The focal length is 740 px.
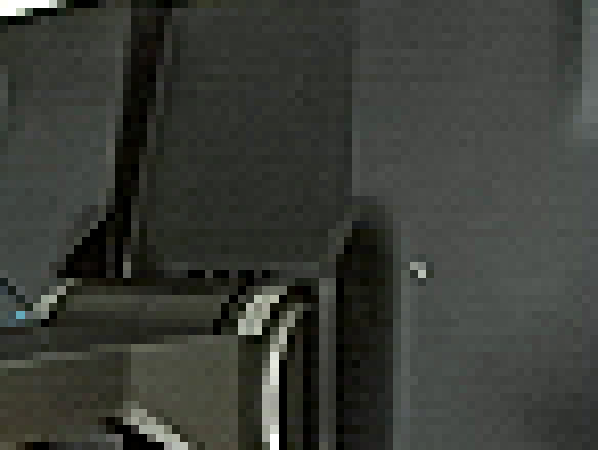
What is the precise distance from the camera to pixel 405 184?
45.6cm

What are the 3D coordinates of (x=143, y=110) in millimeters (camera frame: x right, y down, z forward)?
(-124, -91, 585)

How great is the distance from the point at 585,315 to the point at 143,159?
0.343 meters

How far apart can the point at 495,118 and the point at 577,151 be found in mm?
50

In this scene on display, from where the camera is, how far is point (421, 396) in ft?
1.407

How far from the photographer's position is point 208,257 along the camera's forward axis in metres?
0.542

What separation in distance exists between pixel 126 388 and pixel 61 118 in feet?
1.094

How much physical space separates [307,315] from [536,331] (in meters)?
0.128

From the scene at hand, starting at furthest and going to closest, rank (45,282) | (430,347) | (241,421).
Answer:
1. (45,282)
2. (430,347)
3. (241,421)

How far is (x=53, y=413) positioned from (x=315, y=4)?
37.9 centimetres

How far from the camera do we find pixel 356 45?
0.486 meters

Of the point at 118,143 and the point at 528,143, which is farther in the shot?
the point at 118,143

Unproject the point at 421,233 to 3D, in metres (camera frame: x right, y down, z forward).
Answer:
(0.074, 0.005, 0.447)

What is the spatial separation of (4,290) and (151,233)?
0.128m

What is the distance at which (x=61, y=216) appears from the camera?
57.1 cm

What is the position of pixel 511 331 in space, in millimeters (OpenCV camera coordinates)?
(120, 60, 418)

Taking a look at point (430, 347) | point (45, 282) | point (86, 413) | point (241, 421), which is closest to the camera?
point (86, 413)

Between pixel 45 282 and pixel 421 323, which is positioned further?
pixel 45 282

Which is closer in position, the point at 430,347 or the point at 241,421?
the point at 241,421

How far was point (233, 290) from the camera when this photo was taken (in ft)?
1.378

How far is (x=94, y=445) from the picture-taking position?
0.348 meters

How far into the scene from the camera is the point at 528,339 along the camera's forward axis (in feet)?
1.360

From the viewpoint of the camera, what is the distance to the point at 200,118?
57.8cm
